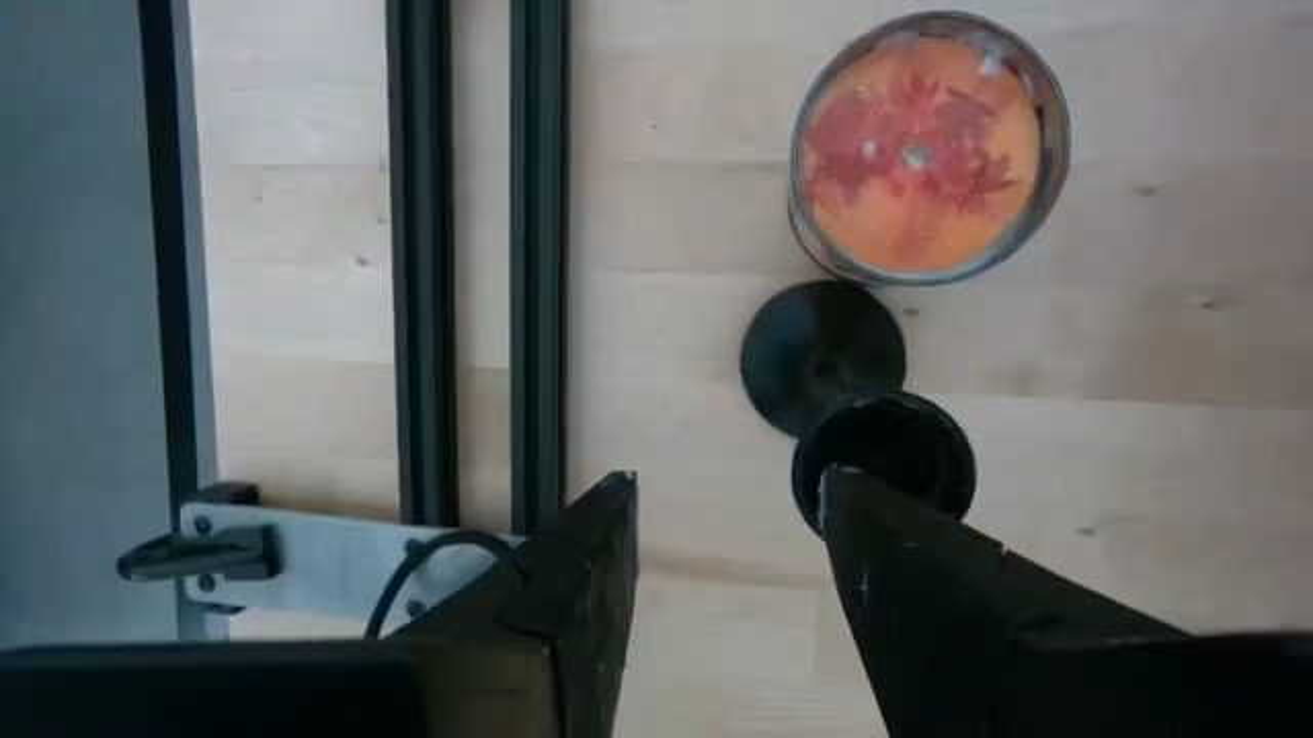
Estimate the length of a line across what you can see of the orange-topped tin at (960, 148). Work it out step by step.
Actual span ≈ 7.8 cm
Edges: (792, 148), (1067, 148)
Span in pixels = 1067 - 792 = 275 px
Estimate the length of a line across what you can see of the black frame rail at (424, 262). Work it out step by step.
Actual span ≈ 2.4 cm
Edges: (393, 263), (451, 262)
Span in pixels = √((451 - 393)² + (263 - 262)²) = 58 px
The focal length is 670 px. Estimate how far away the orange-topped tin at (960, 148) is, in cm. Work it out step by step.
Distance from the camera = focal length · actual span / span in pixels = 670 · 7.8 / 275 = 19.0 cm
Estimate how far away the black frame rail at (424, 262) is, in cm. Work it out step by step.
Distance from the camera = focal length · actual span / span in pixels = 670 · 2.4 / 58 = 27.7 cm
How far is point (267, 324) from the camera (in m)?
0.32
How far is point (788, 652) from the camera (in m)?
0.31
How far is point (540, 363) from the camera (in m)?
0.29
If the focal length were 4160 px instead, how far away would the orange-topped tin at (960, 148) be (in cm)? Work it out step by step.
Distance from the camera = focal length · actual span / span in pixels = 4160 · 7.8 / 275 = 118.0 cm
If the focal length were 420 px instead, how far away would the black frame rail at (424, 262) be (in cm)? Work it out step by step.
Distance from the camera = focal length · actual span / span in pixels = 420 · 2.4 / 58 = 17.4 cm
